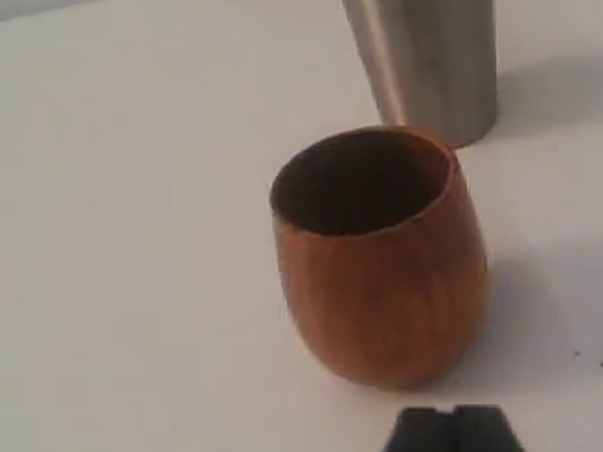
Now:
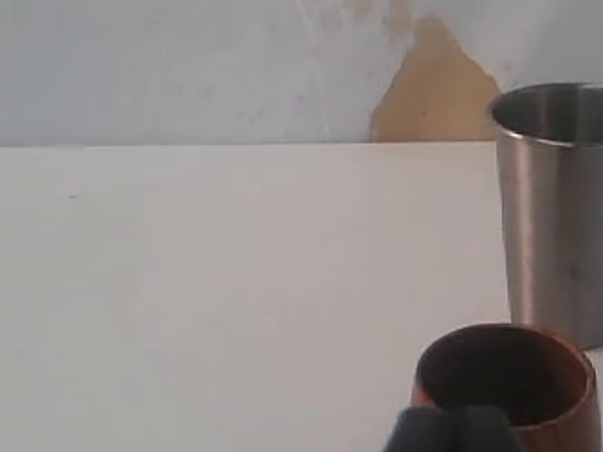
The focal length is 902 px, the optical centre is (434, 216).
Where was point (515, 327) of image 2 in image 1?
[371, 131]
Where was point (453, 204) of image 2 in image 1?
[308, 23]
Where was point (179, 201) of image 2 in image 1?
[9, 78]
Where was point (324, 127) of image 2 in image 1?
out of view
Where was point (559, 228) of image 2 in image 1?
[408, 20]
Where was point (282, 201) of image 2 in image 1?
[123, 56]
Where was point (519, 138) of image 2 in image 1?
out of view
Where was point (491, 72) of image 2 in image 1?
out of view
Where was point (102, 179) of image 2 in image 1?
out of view
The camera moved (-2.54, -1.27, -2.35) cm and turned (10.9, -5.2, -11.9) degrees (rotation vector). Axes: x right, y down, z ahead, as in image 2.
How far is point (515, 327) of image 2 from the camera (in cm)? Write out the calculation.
Match in image 1: (371, 131)
Lens distortion: small
Corrected for the turn = (371, 131) rotated by (-10.9, 5.2, 11.9) degrees = (454, 299)
Parallax in x = 454 - 515 = -61 px
Pixels from centre = 454 - 434 = 20 px
Depth = (focal length * move right - pixels from centre * move ahead) / parallax = (902 * (-2.54) - 20 * (-2.35)) / (-61) = (-2291.08 - (-47)) / (-61) = -2244.08 / (-61) = 36.8 cm
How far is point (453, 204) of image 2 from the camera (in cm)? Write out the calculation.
Match in image 1: (308, 23)
Lens distortion: small
Corrected for the turn = (308, 23) rotated by (-10.9, 5.2, 11.9) degrees = (416, 184)
Parallax in x = 416 - 453 = -37 px
Pixels from centre = 416 - 434 = -18 px
Depth = (focal length * move right - pixels from centre * move ahead) / parallax = (902 * (-2.54) - (-18) * (-2.35)) / (-37) = (-2291.08 - 42.3) / (-37) = -2333.38 / (-37) = 63.1 cm
